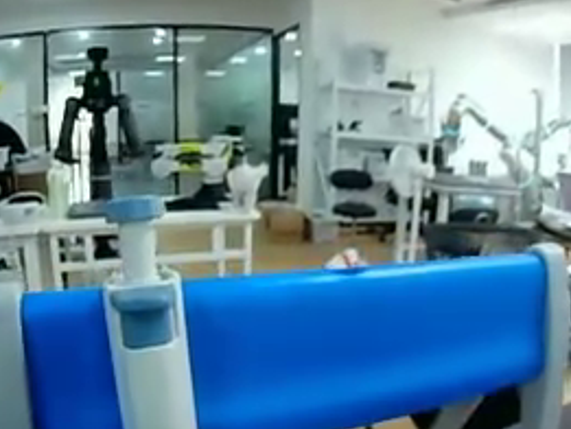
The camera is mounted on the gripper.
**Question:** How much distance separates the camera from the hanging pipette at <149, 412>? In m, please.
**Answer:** 0.126

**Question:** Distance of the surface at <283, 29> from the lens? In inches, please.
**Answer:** 215.5

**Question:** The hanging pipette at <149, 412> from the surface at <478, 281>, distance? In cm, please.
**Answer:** 16.6

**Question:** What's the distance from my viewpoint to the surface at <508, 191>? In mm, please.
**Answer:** 2978

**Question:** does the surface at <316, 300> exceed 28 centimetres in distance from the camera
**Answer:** No.

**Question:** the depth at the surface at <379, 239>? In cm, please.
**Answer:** 437.5

